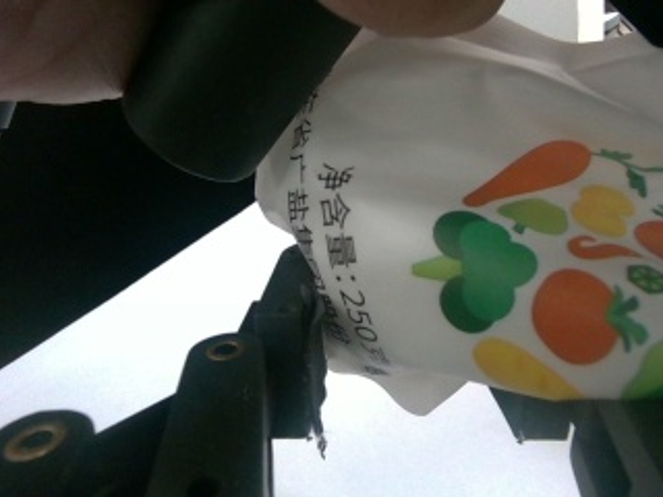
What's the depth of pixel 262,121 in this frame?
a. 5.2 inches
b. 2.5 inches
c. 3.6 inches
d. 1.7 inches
c.
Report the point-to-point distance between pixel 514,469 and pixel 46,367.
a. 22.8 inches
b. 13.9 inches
b.
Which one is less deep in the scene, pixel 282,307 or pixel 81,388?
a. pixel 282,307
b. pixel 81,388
a.
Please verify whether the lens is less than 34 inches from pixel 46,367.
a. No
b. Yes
b.
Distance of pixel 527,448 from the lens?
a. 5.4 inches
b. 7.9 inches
b.
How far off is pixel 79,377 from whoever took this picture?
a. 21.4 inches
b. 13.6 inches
b.
